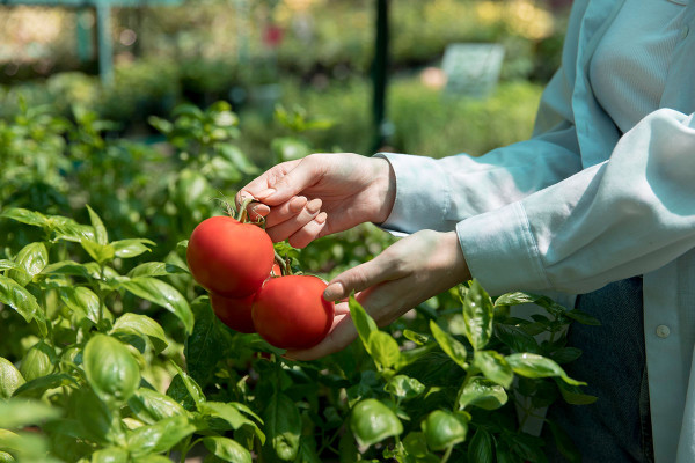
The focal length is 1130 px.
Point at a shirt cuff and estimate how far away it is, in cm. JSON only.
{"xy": [503, 250], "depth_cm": 96.9}
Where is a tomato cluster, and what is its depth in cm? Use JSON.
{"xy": [256, 285], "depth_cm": 96.6}
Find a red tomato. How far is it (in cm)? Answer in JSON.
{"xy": [229, 256], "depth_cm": 92.7}
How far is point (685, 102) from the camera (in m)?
1.014
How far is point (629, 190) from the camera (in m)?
0.929
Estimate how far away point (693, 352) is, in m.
0.979
